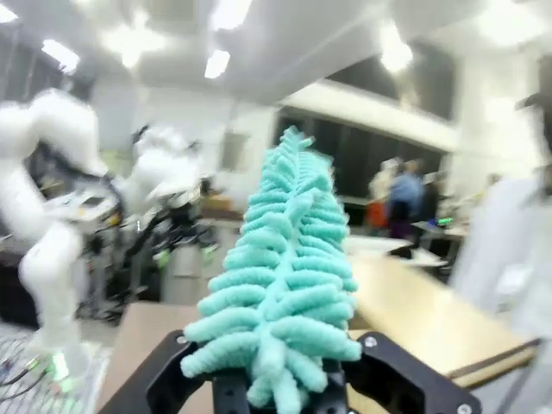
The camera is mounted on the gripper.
[request] I want to know how far the shelf at (431, 323) is from the camera. Reply in plain English.
[reply] Depth: 0.34 m.
[request] Compute the depth of the spot at (423, 157) in camera coordinates. Reply in plain English.
[reply] That's 6.58 m.
[request] how far away is the spot at (62, 84) from the shelf at (431, 323)
Reply in plain English.
[reply] Somewhere around 6.25 m.
[request] Determine the distance from the spot at (116, 357) to the spot at (127, 287). Reply in plain English.
[reply] Approximately 1.65 m.
[request] Check the photo: how much farther is the spot at (127, 287) than the spot at (510, 381)? Reply in plain English.
[reply] Around 1.68 m, I think.
[request] What's the distance to the spot at (116, 357) from the camera position? Reply in plain English.
[reply] Depth: 0.63 m.
[request] depth check: the spot at (398, 312) vs the spot at (351, 79), which is farther
Reply in plain English.
[reply] The spot at (351, 79).
[request] distance from camera to the spot at (62, 84)? Reply in plain English.
[reply] Around 4.33 m.
